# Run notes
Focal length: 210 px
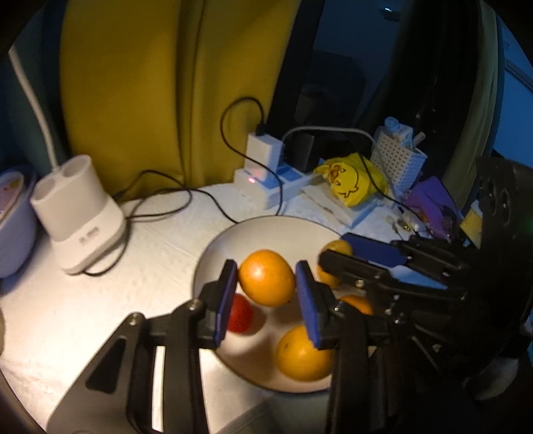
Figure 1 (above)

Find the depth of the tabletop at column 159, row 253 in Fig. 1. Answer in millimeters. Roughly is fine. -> 192
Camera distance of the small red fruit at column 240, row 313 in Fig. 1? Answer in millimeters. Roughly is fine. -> 137
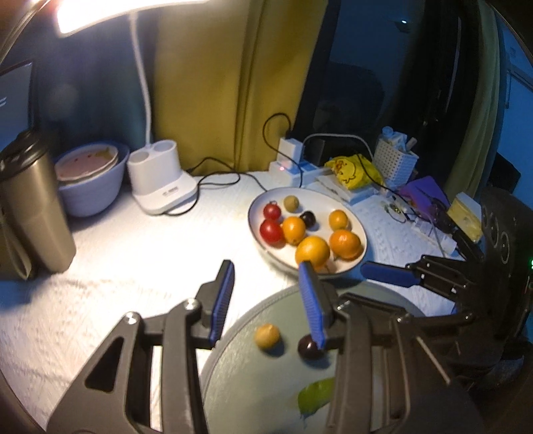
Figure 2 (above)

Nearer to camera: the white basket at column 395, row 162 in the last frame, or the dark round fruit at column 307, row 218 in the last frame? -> dark round fruit
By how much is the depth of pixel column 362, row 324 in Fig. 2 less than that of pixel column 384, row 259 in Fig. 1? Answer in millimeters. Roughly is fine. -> 78
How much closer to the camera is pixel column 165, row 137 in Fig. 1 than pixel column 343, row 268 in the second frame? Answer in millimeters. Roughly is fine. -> 39
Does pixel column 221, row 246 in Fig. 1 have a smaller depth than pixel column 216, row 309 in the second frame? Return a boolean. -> False
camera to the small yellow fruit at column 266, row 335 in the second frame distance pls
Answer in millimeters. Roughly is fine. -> 158
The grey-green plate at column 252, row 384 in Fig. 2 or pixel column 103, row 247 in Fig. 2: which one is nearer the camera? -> grey-green plate at column 252, row 384 in Fig. 2
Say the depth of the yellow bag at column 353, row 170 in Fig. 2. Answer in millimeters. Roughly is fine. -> 390
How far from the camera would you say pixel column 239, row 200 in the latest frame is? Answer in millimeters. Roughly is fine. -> 346
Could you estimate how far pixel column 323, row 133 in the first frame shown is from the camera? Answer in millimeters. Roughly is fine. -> 285
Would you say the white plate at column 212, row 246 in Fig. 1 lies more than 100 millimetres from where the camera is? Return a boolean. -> True
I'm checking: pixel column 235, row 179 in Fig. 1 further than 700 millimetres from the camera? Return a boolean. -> False
